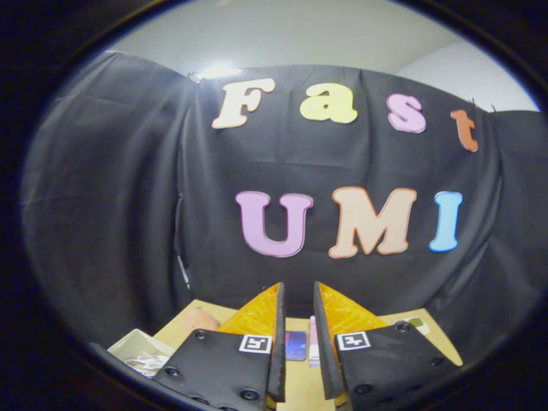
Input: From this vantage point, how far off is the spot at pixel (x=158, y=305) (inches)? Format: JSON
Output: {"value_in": 24.4}
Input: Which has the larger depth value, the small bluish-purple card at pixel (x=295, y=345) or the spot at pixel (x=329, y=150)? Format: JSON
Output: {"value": "spot at pixel (x=329, y=150)"}
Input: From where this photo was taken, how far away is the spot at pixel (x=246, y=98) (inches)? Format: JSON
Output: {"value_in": 31.1}
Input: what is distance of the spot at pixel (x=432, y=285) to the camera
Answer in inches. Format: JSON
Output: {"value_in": 22.0}
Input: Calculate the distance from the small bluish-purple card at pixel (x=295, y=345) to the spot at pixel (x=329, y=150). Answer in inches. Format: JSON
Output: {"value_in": 32.6}
